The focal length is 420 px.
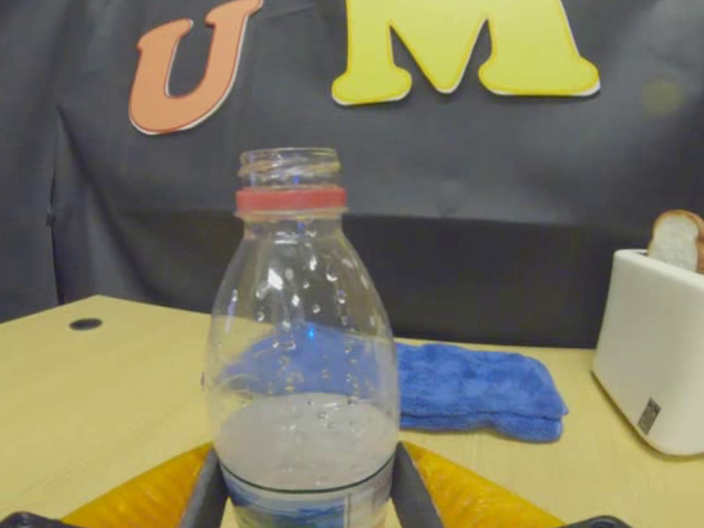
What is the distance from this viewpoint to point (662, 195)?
1.305 feet

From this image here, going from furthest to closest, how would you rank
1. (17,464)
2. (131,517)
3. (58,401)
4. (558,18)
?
(558,18) → (58,401) → (17,464) → (131,517)

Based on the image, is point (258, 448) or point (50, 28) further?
point (50, 28)

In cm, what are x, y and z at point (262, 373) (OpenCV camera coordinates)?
(-2.3, 3.2, 10.2)

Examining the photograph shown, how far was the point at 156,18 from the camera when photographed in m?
0.761

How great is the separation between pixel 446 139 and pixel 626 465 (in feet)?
1.511

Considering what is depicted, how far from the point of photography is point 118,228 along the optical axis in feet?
2.610

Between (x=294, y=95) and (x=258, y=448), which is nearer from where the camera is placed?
(x=258, y=448)

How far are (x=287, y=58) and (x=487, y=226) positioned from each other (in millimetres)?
434

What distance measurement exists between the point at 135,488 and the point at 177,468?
1.9 cm

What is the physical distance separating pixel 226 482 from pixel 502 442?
0.288m

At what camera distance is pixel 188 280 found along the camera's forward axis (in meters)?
0.731

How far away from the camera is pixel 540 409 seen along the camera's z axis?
13.28 inches

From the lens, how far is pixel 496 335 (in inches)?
21.30

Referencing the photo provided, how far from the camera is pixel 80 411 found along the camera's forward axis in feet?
1.091

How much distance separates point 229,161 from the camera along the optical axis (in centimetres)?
64.7

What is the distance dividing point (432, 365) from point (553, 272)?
20.5 cm

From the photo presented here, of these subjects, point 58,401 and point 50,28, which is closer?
point 58,401

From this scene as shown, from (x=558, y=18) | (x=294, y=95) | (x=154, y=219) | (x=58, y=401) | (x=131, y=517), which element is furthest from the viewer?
(x=154, y=219)

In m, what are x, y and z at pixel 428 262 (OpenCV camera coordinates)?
(0.101, -0.002, 0.539)

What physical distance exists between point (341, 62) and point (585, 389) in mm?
595

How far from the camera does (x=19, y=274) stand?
33.61 inches

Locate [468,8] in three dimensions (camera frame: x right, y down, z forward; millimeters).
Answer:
(171, -400, 455)
